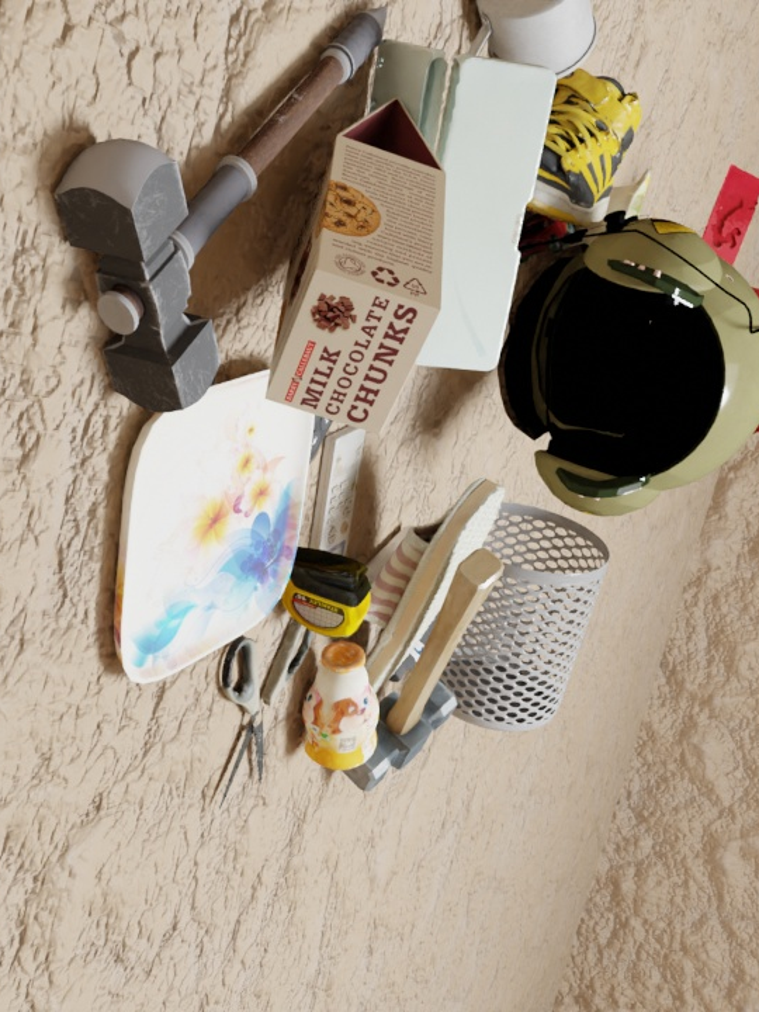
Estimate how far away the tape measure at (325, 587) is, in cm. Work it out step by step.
Edge pixels: (288, 581), (368, 607)
True size across the view ≈ 6.3 cm
Apparent size = sqrt((368 - 288)^2 + (607 - 581)^2) = 84 px
Focal length ≈ 1290 px
Distance = focal length * true size / apparent size = 1290 * 6.3 / 84 = 96.8 cm
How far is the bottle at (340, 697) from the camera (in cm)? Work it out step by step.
Edge pixels: (345, 639), (336, 771)
True size across the view ≈ 10.7 cm
Apparent size = sqrt((345 - 336)^2 + (771 - 639)^2) = 132 px
Distance = focal length * true size / apparent size = 1290 * 10.7 / 132 = 104.6 cm
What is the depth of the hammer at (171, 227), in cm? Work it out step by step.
Edge pixels: (357, 12), (160, 412)
True size across the view ≈ 25.0 cm
Apparent size = sqrt((357 - 160)^2 + (412 - 12)^2) = 446 px
Distance = focal length * true size / apparent size = 1290 * 25.0 / 446 = 72.3 cm
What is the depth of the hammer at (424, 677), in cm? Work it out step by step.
Edge pixels: (499, 558), (366, 790)
True size across the view ≈ 22.3 cm
Apparent size = sqrt((499 - 366)^2 + (790 - 558)^2) = 267 px
Distance = focal length * true size / apparent size = 1290 * 22.3 / 267 = 107.7 cm
